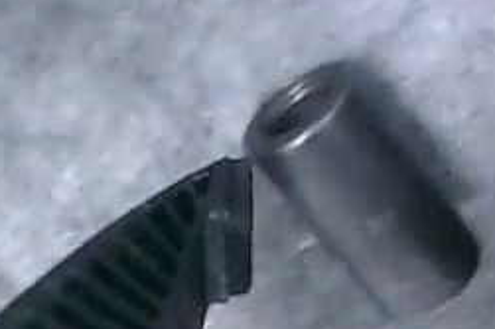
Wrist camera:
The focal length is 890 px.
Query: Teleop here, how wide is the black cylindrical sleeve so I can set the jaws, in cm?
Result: 1.6 centimeters
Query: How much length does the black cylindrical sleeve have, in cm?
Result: 3.7 centimeters
